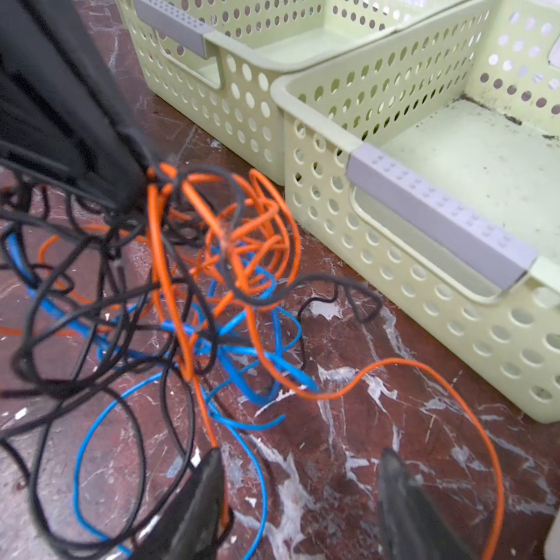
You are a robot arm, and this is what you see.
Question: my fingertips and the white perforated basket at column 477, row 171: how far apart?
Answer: I'd put it at 0.268 m.

